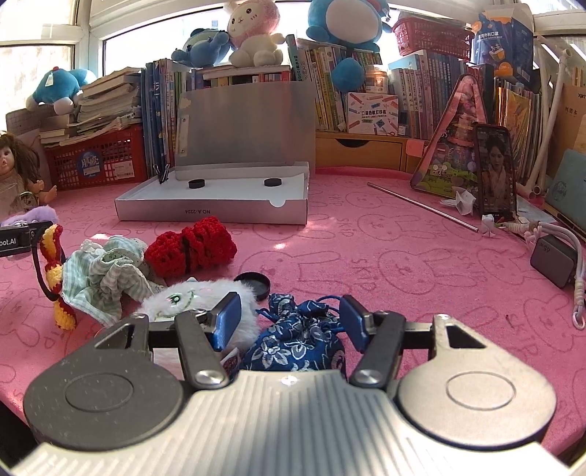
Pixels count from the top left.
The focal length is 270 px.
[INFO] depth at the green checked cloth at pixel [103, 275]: 18 centimetres
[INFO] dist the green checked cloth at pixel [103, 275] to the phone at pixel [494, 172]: 54 centimetres
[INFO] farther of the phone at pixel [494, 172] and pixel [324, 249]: The phone at pixel [494, 172]
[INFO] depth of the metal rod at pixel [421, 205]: 42 centimetres
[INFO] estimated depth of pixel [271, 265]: 28 centimetres
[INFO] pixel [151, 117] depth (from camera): 55 centimetres
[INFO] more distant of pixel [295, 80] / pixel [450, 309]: Pixel [295, 80]
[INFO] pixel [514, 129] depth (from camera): 47 centimetres
